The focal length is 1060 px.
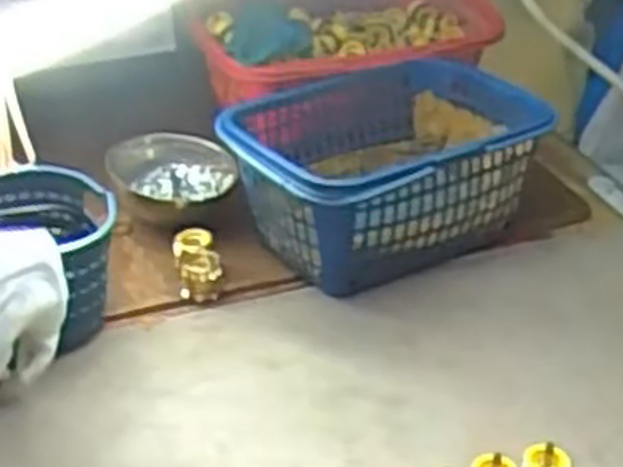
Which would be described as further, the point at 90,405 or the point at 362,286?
the point at 362,286

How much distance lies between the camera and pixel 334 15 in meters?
1.057

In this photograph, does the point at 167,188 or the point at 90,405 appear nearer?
the point at 90,405

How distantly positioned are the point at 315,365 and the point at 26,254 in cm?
21.5

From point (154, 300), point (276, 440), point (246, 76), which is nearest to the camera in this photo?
point (276, 440)

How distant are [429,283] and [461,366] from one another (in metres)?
0.095

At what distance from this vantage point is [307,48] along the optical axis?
0.944 metres

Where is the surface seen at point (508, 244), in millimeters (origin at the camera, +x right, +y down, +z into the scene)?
(163, 9, 884)

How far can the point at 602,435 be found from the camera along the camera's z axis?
0.697m

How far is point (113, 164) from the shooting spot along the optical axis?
0.920 meters

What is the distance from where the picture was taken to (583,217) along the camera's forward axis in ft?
3.105

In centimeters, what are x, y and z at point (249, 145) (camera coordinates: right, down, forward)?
(-4.7, -6.7, 80.1)

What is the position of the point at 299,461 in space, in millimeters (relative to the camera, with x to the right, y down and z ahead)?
(-8, 146, 677)

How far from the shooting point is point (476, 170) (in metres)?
0.807

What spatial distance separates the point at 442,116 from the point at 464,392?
1.009ft

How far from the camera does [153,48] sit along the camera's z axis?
1030 mm

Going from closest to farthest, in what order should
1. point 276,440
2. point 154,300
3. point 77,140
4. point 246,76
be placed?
point 276,440
point 154,300
point 246,76
point 77,140

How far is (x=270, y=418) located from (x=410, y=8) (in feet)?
1.652

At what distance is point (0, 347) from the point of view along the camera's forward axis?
67.3cm

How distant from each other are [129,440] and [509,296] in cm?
31.2

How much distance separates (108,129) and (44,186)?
0.325m

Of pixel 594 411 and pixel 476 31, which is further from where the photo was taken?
pixel 476 31

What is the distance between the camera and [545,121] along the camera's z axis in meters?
0.869
